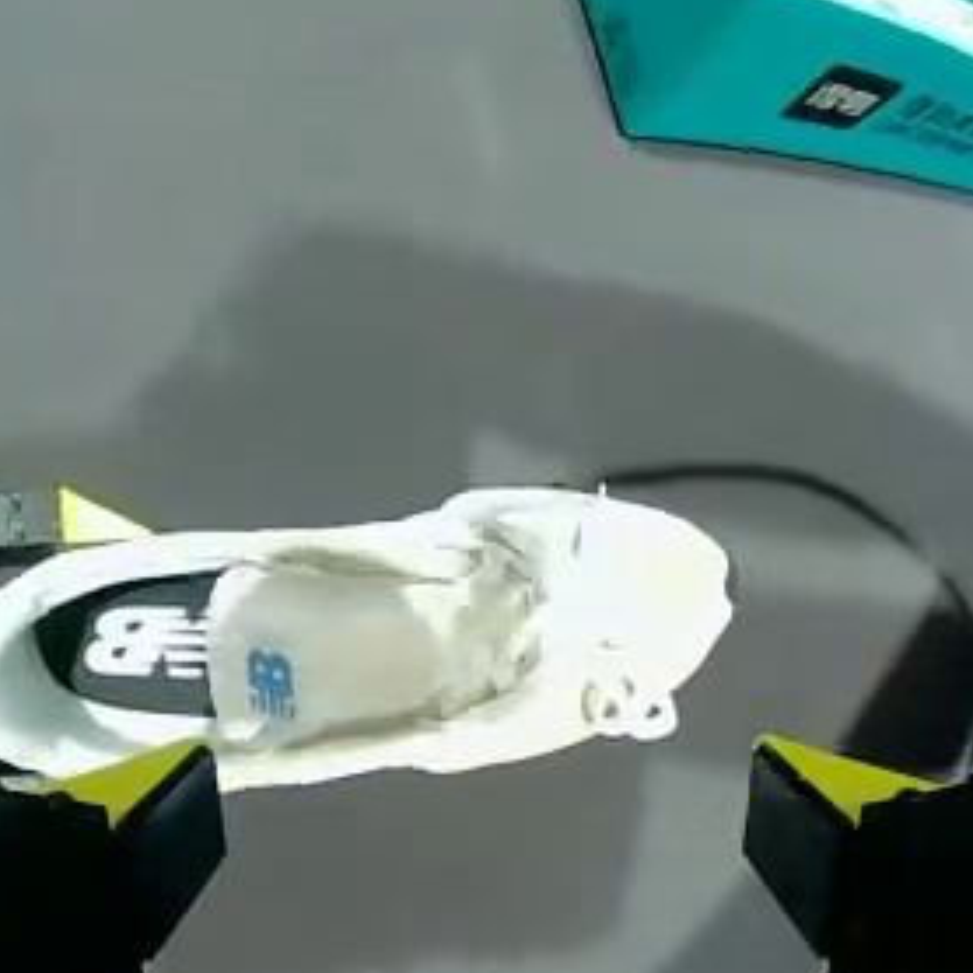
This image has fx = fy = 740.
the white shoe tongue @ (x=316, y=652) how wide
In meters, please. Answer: 0.049 meters
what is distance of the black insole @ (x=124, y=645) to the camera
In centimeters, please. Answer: 24.1 centimeters
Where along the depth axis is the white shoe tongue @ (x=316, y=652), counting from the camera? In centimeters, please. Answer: 22.1 centimeters
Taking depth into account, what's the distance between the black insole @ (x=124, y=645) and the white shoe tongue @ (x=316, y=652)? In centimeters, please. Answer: 8.1 centimeters
